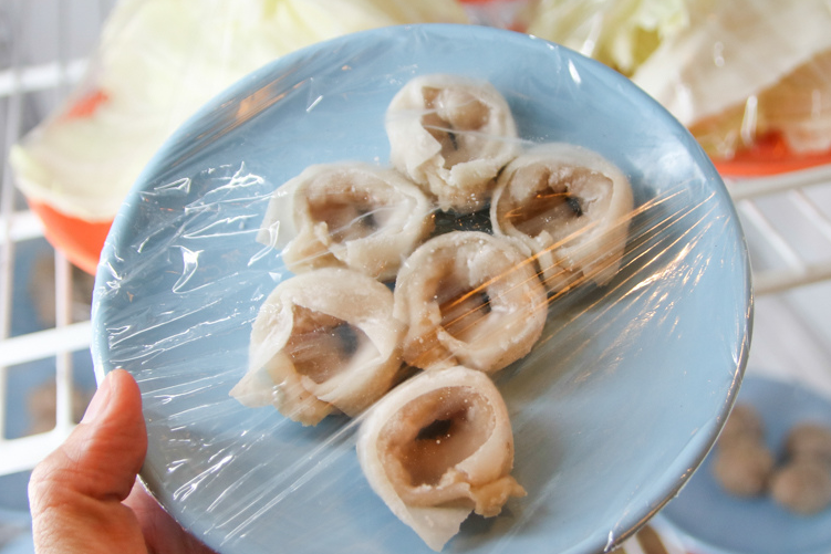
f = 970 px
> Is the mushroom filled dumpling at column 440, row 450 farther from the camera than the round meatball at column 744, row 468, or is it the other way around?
round meatball
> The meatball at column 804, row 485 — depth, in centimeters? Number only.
47.6
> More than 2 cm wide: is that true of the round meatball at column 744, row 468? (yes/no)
yes
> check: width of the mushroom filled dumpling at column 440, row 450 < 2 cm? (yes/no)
no
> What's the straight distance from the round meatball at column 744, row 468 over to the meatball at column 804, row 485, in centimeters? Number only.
2.9
